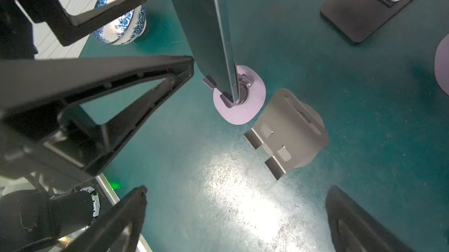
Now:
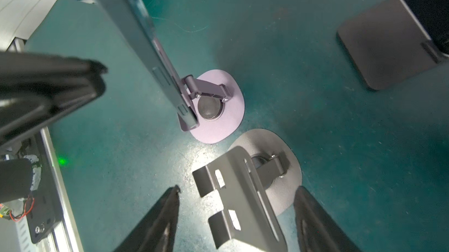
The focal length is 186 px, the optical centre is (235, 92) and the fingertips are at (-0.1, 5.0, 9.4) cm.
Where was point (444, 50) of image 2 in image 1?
out of view
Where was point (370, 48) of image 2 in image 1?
[347, 15]
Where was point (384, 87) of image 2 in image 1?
[365, 38]
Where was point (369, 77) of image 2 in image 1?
[352, 35]
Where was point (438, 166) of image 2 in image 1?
[417, 81]
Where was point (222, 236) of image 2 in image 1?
[278, 170]
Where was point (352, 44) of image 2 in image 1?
[333, 16]
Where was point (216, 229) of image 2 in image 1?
[272, 167]
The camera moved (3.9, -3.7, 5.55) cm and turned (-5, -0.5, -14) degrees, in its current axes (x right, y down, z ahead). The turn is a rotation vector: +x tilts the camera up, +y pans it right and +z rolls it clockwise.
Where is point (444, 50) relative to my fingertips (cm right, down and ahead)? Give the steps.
Match in image 1: out of view, so can't triangulate
Estimated depth ≈ 11.7 cm
Right of the camera ≈ 13.2 cm
Down from the camera ≈ -2.5 cm
Offset = (right, down, depth) − fingertips = (13.2, -2.5, 11.7) − (-0.1, 5.0, 9.4) = (13.3, -7.5, 2.3) cm
Between the fingers? no
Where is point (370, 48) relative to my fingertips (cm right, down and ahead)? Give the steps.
Match in image 1: (347, 15)
Lens distortion: small, but non-square pixels can throw off triangulation
Estimated depth ≈ 17.7 cm
Right of the camera ≈ 12.9 cm
Down from the camera ≈ -3.9 cm
Offset = (right, down, depth) − fingertips = (12.9, -3.9, 17.7) − (-0.1, 5.0, 9.4) = (13.0, -8.9, 8.3) cm
Between the fingers? no
